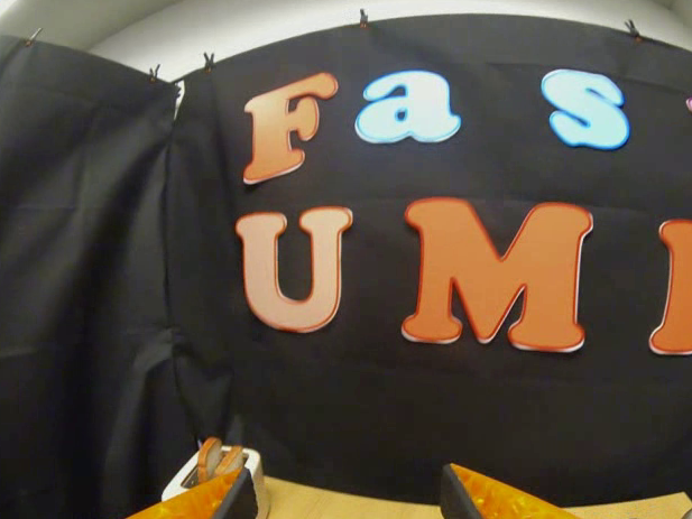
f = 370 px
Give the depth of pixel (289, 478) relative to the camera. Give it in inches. about 31.5 in
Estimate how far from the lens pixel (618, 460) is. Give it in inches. about 19.1 in
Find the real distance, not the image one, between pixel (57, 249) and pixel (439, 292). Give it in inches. about 33.5 in
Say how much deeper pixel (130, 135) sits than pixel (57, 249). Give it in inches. about 7.0 in
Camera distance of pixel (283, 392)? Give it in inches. about 31.7 in
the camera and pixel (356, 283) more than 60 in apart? no
